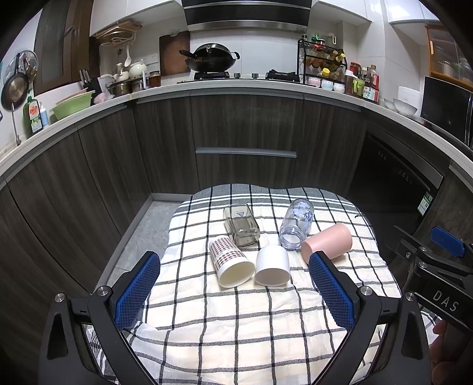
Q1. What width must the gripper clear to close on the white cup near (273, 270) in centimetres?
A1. roughly 6.2 centimeters

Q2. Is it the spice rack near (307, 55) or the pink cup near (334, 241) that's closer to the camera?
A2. the pink cup

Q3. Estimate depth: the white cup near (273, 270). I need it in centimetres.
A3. roughly 30.3 centimeters

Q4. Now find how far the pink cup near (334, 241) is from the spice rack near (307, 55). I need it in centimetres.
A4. roughly 124.5 centimeters

